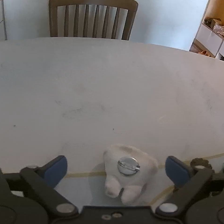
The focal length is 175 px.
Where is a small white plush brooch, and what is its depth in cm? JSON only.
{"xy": [128, 173], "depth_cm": 15.0}
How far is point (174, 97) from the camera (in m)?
0.27
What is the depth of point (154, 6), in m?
0.91
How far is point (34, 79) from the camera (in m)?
0.24
